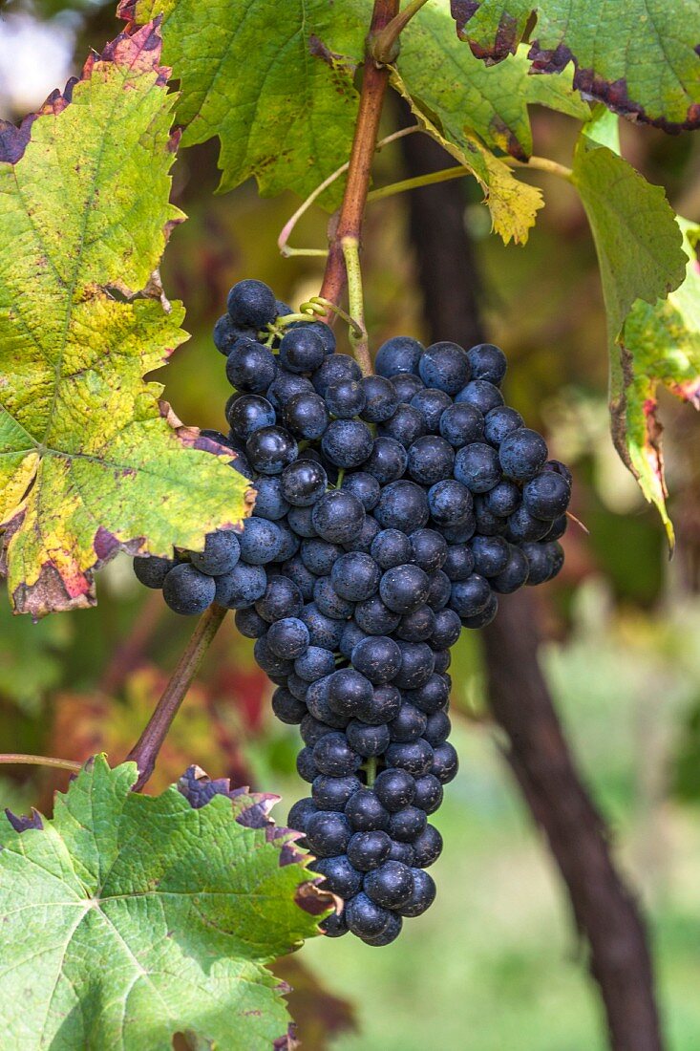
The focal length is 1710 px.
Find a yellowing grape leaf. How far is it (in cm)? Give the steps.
Location: (635, 301)
Endpoints: (606, 130), (669, 540)
Span in the image = √((669 - 606)² + (540 - 130)²) = 415 px
True span ≈ 12.6 cm
Depth = focal length × true span / span in the image = 1710 × 12.6 / 415 = 51.9 cm
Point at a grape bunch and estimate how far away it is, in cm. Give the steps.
Location: (366, 575)
Endpoints: (329, 328), (376, 943)
Span in the image = √((376 - 329)² + (943 - 328)²) = 617 px
True span ≈ 16.3 cm
Depth = focal length × true span / span in the image = 1710 × 16.3 / 617 = 45.2 cm
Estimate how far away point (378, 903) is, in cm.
43.7
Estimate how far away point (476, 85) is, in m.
0.529
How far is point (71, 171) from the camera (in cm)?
44.6
